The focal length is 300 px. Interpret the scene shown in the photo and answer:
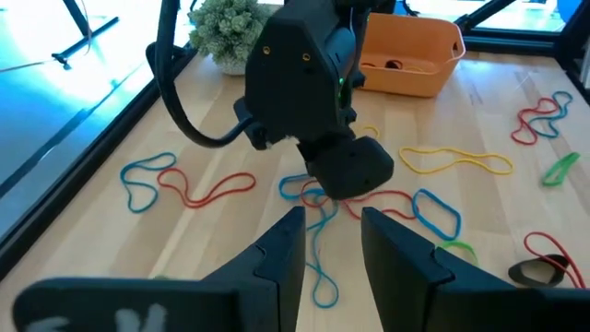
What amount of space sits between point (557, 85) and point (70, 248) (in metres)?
0.773

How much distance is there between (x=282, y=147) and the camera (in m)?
0.427

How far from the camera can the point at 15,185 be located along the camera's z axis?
149.1 centimetres

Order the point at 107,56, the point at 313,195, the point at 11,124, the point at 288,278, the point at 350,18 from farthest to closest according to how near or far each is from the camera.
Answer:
the point at 107,56 > the point at 11,124 > the point at 313,195 > the point at 350,18 > the point at 288,278

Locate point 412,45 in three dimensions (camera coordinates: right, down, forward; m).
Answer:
(0.216, -0.232, 0.557)

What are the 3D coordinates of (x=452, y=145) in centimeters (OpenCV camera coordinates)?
(22.1, -3.4, 42.6)

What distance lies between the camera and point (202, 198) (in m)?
0.370

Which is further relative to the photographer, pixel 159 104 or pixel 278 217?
pixel 159 104

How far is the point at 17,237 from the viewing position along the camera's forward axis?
0.317 meters

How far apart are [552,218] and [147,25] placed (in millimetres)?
3226

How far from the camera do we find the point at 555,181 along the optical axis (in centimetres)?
37.9

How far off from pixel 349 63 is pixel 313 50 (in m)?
0.052

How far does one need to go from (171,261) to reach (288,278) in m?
0.291

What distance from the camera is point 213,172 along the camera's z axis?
39.7cm

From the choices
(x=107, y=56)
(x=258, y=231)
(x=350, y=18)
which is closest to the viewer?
(x=350, y=18)

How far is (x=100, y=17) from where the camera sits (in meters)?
2.836

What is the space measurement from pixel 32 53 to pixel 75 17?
0.433 m

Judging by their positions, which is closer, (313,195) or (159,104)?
(313,195)

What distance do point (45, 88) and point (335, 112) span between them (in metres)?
2.641

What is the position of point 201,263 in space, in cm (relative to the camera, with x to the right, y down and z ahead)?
(-10.1, 9.9, 31.4)

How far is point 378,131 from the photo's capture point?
1.468ft

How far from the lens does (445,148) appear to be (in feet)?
1.382

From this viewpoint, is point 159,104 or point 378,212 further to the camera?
point 159,104
